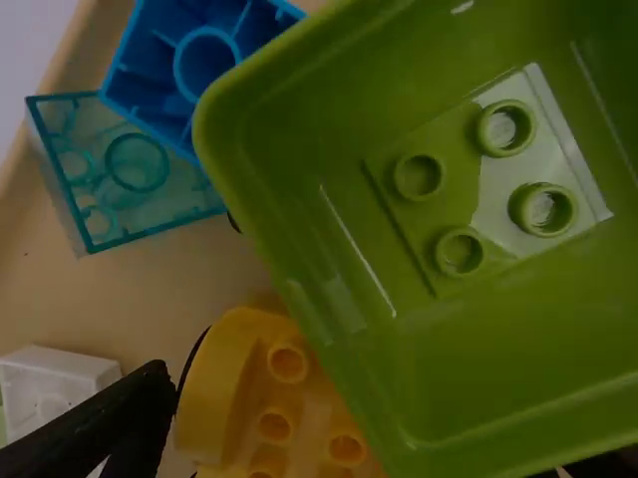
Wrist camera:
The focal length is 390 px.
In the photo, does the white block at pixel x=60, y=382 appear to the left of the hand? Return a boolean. True
